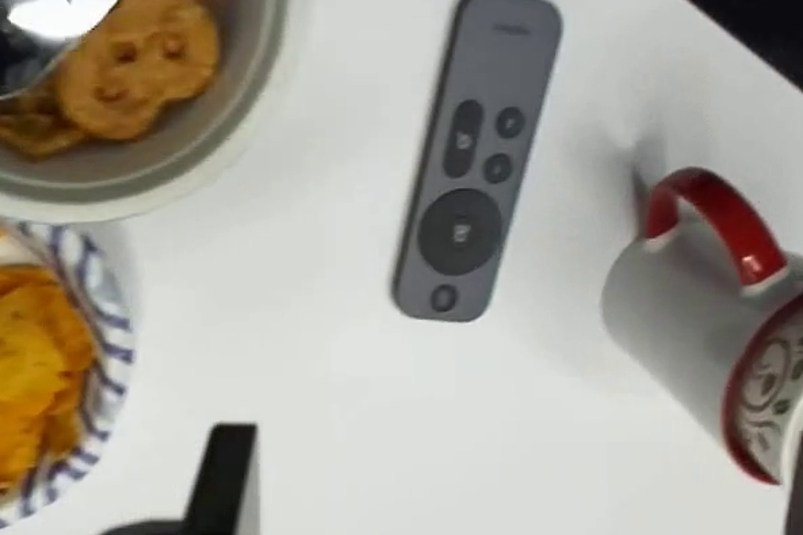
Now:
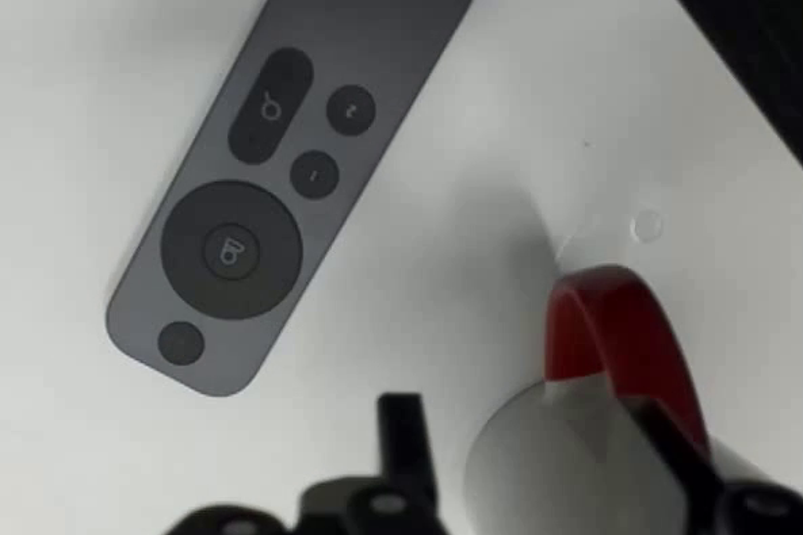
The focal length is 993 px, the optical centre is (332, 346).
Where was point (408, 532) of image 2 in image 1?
on the gripper
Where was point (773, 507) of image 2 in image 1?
on the gripper
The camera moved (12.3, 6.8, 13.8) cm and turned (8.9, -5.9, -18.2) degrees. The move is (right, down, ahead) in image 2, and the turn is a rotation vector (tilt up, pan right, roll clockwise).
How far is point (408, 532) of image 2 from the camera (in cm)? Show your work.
Same point in image 1: it moves with the camera, so can't triangulate
Depth by eye ≈ 12.1 cm
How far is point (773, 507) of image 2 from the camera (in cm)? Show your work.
Same point in image 1: it moves with the camera, so can't triangulate
Depth by eye ≈ 12.6 cm
